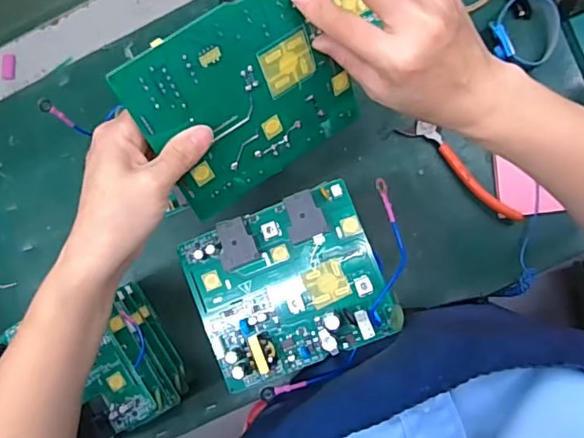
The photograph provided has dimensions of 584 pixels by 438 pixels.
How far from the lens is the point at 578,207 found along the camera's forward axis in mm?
321

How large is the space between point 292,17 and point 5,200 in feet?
1.283

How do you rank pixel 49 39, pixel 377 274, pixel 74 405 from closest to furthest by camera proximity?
1. pixel 74 405
2. pixel 377 274
3. pixel 49 39

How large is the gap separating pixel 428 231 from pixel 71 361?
0.349m

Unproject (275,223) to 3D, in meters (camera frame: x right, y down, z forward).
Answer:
(-0.012, 0.004, 0.365)

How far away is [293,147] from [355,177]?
18.6cm

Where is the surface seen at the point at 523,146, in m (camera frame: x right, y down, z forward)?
(0.138, -0.042, 0.310)

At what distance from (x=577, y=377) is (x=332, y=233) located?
0.179 metres

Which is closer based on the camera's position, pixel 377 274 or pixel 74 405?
pixel 74 405

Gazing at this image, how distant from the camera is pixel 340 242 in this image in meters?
0.362

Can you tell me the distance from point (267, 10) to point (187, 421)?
1.296ft

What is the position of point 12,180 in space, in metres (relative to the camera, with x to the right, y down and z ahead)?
(-0.290, -0.038, 0.534)

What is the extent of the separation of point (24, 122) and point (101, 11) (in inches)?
5.43

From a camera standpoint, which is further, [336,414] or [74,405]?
[74,405]

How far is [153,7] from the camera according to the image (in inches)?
21.08

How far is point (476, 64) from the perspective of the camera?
300 mm

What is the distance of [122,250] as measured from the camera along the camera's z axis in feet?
0.906

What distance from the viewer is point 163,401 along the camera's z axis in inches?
15.38

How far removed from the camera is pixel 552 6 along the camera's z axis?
1.642 ft

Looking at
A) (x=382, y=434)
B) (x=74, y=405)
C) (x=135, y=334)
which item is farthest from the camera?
(x=135, y=334)

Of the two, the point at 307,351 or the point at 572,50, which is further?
the point at 572,50

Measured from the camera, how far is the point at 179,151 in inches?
11.47

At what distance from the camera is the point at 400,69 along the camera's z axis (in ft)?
0.909
